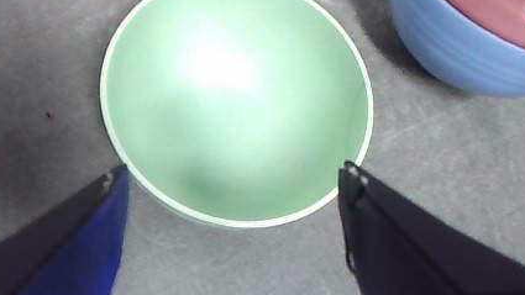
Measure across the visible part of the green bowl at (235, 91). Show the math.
Actual size ≈ 14.7 cm
Edge pixels: (100, 99), (372, 99)
Apparent size = 372 - 100 = 272 px
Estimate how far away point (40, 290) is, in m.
0.085
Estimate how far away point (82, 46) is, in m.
0.387
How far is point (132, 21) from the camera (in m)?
0.316
